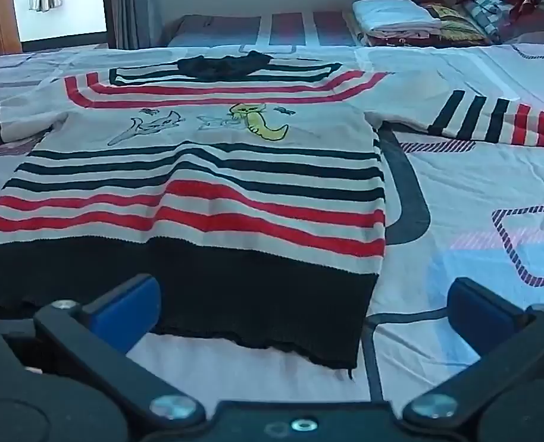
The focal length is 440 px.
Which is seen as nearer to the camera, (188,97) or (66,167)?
(66,167)

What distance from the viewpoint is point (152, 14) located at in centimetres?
194.0

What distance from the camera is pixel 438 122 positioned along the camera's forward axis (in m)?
0.540

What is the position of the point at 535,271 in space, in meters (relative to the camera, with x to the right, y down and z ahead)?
(0.230, 0.050, 0.343)

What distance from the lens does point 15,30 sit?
217.7 cm

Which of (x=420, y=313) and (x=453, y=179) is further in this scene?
(x=453, y=179)

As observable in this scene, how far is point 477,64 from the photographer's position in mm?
723

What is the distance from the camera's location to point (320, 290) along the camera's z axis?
13.51 inches

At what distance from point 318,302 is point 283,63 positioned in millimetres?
491

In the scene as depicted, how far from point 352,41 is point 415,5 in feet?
1.045

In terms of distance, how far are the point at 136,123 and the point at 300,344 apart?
400 mm

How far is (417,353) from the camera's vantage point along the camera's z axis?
0.977 ft

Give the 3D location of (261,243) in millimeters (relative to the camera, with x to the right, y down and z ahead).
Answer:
(-9, 19, 375)

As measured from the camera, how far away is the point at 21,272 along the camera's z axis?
1.171 ft

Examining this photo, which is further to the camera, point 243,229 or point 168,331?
point 243,229

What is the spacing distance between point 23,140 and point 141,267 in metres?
0.345

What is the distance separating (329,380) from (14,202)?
1.236 feet

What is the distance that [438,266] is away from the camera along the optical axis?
1.174ft

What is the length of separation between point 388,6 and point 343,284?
1593 millimetres

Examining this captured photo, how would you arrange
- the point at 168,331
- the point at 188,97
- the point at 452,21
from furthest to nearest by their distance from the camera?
1. the point at 452,21
2. the point at 188,97
3. the point at 168,331

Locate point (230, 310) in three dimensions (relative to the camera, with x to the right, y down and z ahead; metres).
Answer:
(-0.031, 0.067, 0.328)

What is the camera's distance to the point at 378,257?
1.208 feet

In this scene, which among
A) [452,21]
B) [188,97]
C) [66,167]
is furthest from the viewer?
[452,21]
